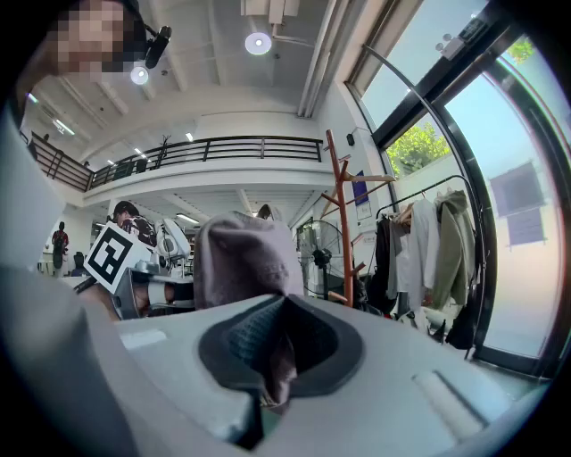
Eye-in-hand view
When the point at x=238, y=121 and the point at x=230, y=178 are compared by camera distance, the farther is the point at x=238, y=121.
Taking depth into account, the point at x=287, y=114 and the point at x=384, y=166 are 2.9m apart.
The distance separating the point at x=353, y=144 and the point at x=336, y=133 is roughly 0.7m.
